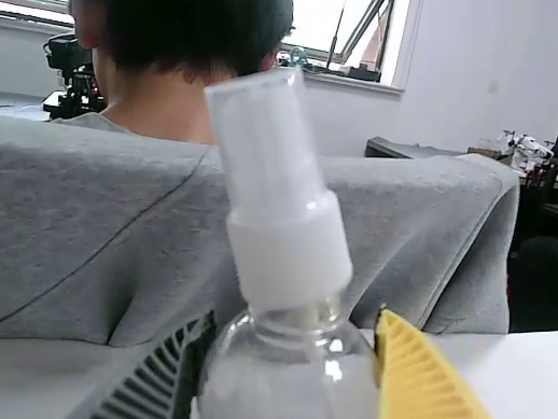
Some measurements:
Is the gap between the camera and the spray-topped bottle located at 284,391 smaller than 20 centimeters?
yes
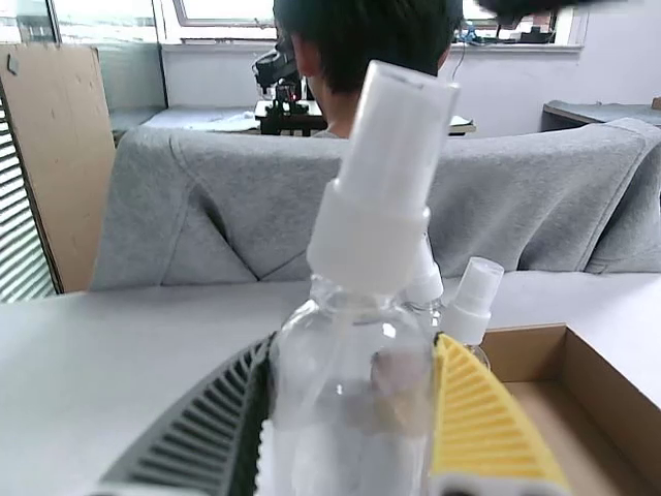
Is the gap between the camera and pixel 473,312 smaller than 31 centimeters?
yes
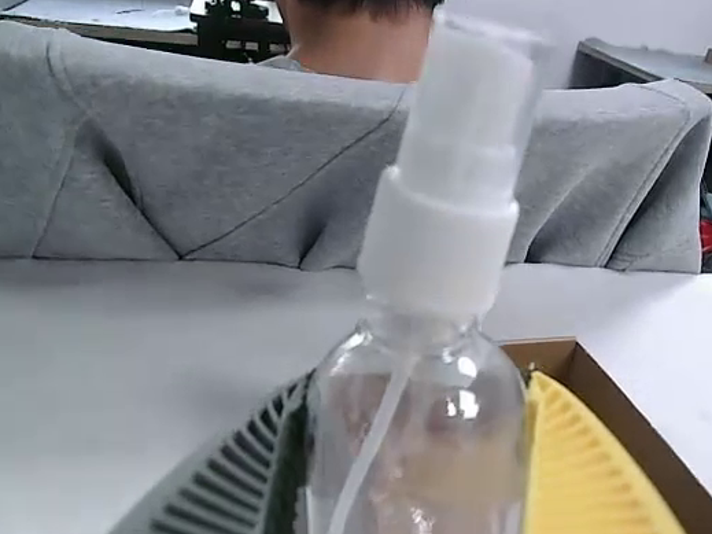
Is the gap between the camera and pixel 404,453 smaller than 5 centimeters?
no
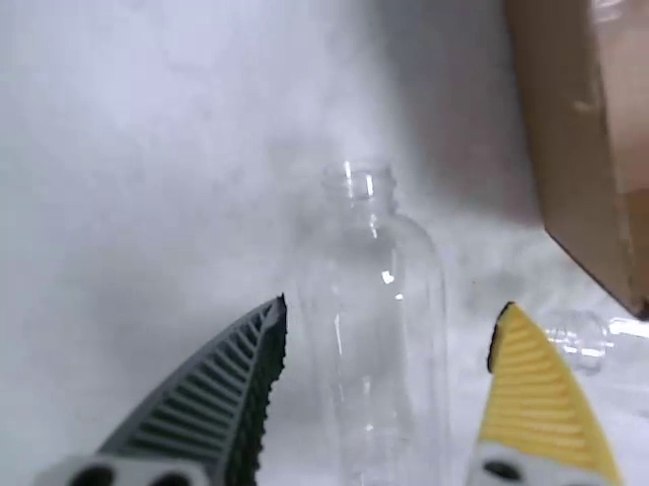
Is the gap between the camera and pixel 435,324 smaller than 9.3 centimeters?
no
